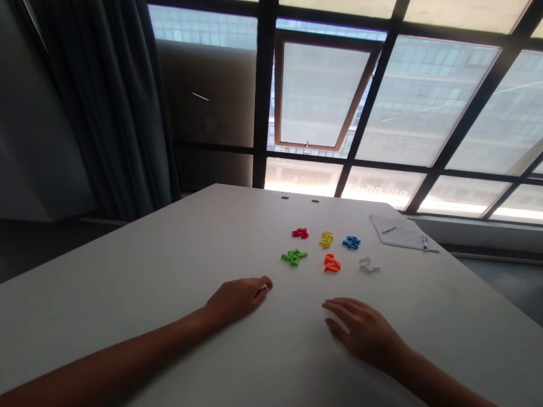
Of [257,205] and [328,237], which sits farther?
[257,205]

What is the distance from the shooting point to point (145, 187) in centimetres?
183.4

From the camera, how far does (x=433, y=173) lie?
1497mm

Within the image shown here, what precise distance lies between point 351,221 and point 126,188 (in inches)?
77.93

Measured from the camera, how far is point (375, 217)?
2.885 feet

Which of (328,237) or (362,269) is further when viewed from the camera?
(328,237)

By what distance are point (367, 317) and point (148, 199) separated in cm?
212.2

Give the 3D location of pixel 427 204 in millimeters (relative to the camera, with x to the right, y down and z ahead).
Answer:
(1698, 19, 1706)

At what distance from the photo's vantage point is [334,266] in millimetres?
507

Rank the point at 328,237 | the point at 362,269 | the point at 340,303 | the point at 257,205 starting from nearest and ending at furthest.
the point at 340,303 → the point at 362,269 → the point at 328,237 → the point at 257,205

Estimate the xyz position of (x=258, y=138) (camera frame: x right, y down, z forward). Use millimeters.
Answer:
(-108, -759, 1590)

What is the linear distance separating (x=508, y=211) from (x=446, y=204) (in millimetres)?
697

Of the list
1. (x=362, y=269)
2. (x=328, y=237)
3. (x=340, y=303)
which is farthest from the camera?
(x=328, y=237)

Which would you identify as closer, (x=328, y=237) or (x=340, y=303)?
(x=340, y=303)

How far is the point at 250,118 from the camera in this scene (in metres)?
1.526

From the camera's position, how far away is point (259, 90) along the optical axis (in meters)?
1.367

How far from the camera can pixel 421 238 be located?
0.684m

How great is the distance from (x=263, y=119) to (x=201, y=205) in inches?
43.83

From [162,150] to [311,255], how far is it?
1.732 metres

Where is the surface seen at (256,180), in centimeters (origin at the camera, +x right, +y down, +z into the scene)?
(-14.3, -30.7, 180.2)

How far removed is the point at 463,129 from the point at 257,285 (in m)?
2.078

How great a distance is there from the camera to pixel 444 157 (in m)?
1.391

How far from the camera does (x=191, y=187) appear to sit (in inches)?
80.19
